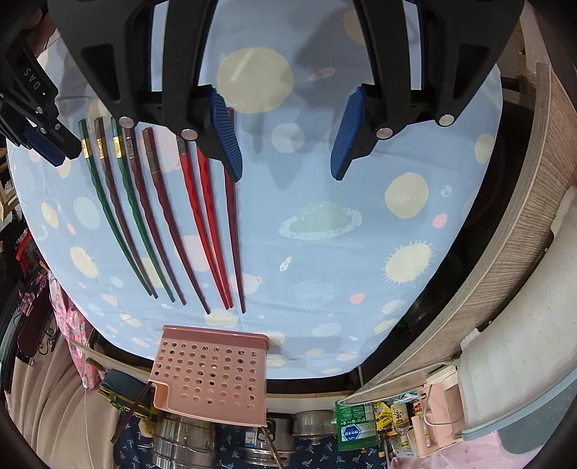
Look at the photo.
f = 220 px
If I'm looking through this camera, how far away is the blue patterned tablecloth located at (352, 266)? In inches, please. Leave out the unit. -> 9
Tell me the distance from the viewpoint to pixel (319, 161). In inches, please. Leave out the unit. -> 7
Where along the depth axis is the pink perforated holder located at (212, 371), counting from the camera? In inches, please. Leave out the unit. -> 10
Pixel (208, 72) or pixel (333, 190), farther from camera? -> pixel (333, 190)
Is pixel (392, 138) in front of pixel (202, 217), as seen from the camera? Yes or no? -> Yes.
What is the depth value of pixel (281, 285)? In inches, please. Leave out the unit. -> 10
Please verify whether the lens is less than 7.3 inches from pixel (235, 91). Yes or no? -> Yes.
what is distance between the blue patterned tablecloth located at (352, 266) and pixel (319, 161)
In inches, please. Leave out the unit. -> 5
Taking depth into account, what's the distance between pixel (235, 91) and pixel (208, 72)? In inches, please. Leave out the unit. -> 1
